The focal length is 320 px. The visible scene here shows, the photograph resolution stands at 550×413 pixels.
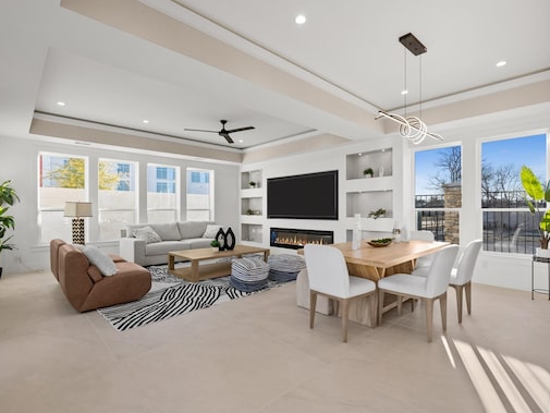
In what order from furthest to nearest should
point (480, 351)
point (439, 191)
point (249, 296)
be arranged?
point (439, 191)
point (249, 296)
point (480, 351)

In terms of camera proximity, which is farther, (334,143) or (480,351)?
(334,143)

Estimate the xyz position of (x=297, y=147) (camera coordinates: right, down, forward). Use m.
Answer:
(0.51, -1.31, 7.23)

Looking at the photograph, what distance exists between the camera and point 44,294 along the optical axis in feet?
13.8

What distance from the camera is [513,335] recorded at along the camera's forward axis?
2985 millimetres

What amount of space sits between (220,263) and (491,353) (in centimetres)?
427

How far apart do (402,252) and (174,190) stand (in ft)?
20.3

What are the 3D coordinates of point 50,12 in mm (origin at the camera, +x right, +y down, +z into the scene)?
(-1544, -1332, 2210)

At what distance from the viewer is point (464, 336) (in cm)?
295

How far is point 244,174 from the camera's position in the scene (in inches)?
363

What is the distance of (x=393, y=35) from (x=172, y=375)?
3.47 m

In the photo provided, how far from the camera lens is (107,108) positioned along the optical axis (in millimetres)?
5242

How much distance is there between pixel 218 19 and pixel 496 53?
293 cm

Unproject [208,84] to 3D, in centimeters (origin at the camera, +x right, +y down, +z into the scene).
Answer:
(-71, -129, 343)

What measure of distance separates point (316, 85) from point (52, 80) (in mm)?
3366

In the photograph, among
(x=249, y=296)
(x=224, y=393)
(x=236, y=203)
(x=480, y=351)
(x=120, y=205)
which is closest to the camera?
(x=224, y=393)

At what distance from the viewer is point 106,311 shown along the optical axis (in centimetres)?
351

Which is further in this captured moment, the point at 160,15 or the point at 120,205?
the point at 120,205

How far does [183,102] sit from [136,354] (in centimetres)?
370

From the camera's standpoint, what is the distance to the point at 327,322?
329 cm

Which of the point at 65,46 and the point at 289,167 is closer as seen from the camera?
the point at 65,46

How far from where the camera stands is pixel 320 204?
23.2 ft

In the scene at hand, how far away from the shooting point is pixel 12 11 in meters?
2.18
